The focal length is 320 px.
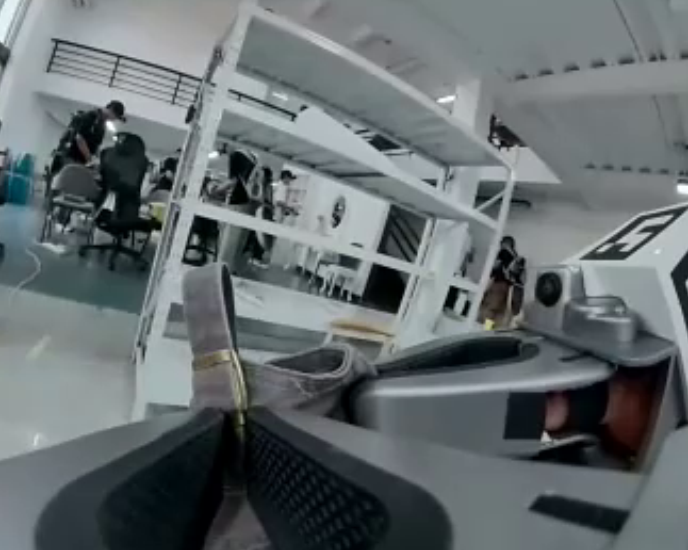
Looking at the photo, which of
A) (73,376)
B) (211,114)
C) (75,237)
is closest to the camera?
(211,114)

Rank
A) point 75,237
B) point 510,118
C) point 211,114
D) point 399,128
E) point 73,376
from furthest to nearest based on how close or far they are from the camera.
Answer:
1. point 510,118
2. point 75,237
3. point 399,128
4. point 73,376
5. point 211,114

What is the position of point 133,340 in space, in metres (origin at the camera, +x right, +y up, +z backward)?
(-1.224, -0.422, -1.623)

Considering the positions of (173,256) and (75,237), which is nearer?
(173,256)

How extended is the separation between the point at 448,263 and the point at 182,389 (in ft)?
6.892

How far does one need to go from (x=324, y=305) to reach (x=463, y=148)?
1353 mm

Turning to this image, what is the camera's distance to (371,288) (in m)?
4.987

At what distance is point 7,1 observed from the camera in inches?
82.97

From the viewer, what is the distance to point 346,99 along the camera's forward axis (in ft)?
5.791

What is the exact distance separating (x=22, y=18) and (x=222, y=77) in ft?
20.795

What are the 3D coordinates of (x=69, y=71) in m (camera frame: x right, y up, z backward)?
(-5.153, 4.167, -4.051)

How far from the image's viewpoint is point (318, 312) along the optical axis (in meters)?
1.775

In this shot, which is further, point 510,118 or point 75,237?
point 510,118

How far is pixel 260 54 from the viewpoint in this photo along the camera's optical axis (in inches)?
53.16

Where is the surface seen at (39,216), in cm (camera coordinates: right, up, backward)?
(-354.5, 67.3, -262.9)

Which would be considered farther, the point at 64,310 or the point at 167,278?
the point at 64,310

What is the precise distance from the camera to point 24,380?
3.221 feet

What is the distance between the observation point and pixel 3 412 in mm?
770

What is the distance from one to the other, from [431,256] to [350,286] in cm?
242.5

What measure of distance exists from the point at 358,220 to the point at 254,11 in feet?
13.908

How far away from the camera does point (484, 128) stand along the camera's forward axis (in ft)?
8.668

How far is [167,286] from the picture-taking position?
1.113m

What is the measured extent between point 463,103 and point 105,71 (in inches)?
254.51
